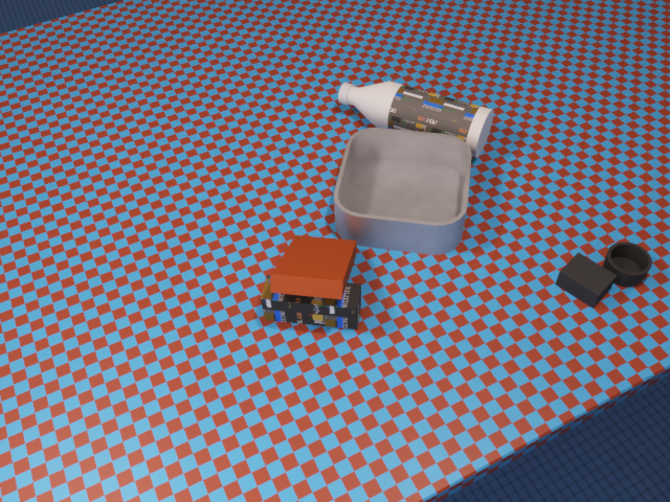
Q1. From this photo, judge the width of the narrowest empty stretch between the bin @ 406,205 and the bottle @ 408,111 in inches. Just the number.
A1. 0.4

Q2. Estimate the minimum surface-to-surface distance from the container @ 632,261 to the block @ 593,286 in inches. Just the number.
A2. 0.3

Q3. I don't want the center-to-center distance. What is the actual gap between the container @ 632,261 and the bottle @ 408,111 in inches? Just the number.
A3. 8.2

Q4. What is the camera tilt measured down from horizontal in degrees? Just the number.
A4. 51

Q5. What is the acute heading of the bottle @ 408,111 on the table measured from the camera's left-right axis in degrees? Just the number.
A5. 27

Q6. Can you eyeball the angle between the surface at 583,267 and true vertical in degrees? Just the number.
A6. 90

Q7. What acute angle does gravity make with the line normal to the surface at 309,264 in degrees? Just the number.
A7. 30

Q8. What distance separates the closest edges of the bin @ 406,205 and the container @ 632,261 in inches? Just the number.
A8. 6.4

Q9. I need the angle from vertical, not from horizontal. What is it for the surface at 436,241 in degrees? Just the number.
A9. 0

